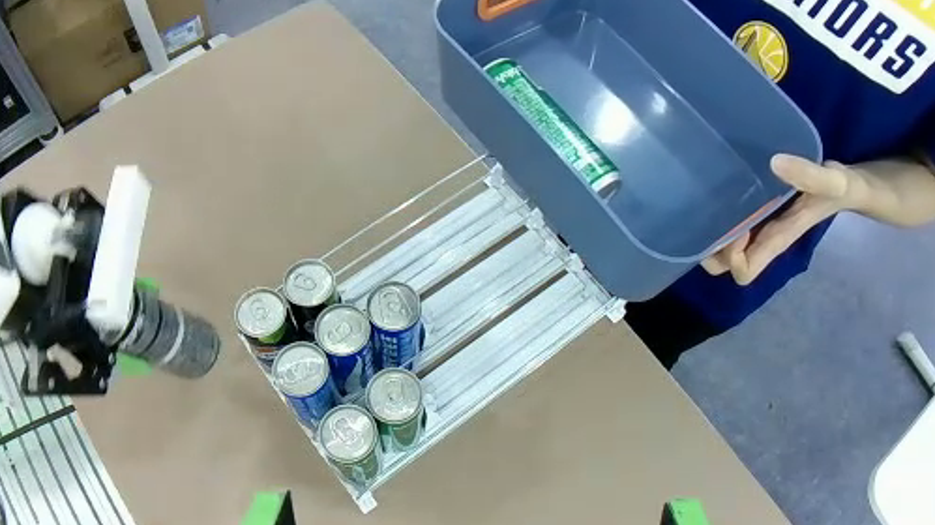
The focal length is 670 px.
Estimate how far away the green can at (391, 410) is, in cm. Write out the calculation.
Real size ≈ 4.3 cm
Opposite edges: (374, 414), (422, 404)
Size in the image = √((422 − 374)² + (414 − 404)²) = 49 px
Distance = focal length × real size / size in the image = 670 × 4.3 / 49 = 58.8 cm
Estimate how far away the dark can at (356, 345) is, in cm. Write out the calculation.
Real size ≈ 4.3 cm
Opposite edges: (329, 357), (372, 339)
Size in the image = √((372 − 329)² + (357 − 339)²) = 47 px
Distance = focal length × real size / size in the image = 670 × 4.3 / 47 = 61.3 cm
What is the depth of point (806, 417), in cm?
173.8
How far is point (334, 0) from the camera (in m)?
2.117
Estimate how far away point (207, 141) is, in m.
0.851
